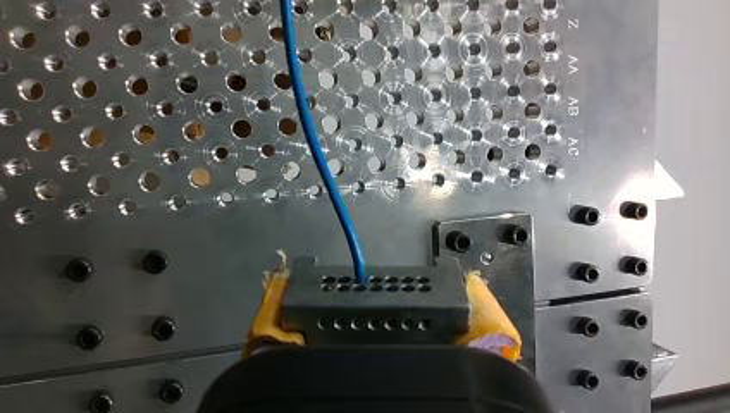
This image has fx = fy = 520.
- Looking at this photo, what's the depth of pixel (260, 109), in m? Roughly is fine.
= 0.23
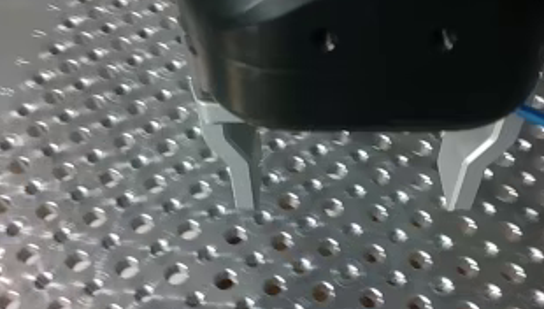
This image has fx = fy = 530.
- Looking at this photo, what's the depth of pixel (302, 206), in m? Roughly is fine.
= 0.24
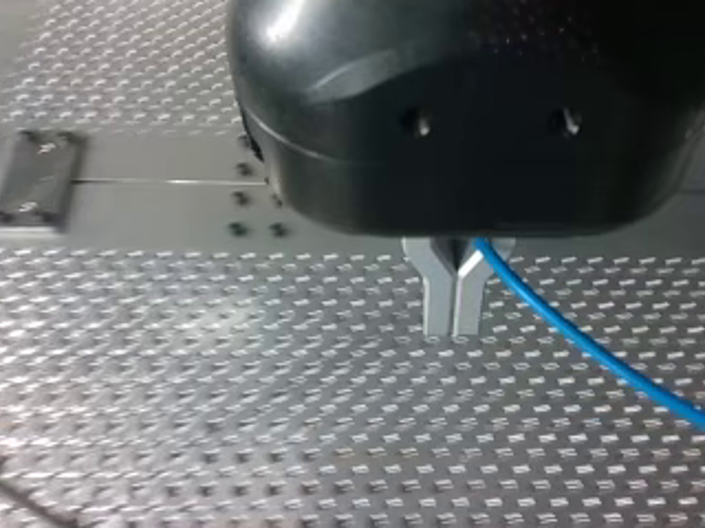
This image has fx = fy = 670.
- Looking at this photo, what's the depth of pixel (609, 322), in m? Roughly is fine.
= 0.46
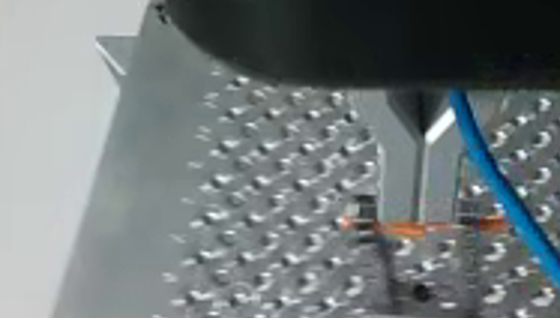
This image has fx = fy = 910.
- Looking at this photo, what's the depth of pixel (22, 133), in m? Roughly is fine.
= 1.36
